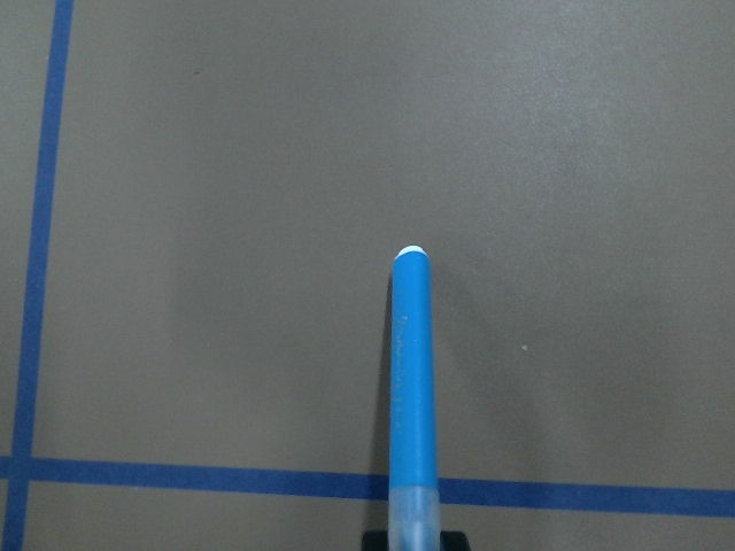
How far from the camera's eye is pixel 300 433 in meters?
0.223

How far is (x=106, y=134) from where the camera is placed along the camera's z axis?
0.256m

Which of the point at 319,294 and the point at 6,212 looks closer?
the point at 319,294

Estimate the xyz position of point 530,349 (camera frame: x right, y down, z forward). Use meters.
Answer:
(0.066, 0.031, 0.216)

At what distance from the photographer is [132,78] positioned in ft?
0.847

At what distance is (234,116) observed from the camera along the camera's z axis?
249 mm

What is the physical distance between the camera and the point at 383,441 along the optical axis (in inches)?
8.58

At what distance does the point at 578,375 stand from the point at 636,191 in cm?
8.1

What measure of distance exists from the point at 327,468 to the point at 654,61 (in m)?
0.222

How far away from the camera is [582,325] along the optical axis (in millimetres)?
215

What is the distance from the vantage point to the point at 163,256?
0.243 meters

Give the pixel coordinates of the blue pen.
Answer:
(412,380)

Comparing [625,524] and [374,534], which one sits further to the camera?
[625,524]

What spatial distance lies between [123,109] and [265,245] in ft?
0.330

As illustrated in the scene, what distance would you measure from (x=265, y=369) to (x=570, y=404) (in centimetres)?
12.7

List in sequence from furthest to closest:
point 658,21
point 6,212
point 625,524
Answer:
point 6,212
point 658,21
point 625,524

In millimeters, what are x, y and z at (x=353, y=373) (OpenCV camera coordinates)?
(-6, 42, 224)

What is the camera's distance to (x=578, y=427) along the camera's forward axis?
21.0 centimetres
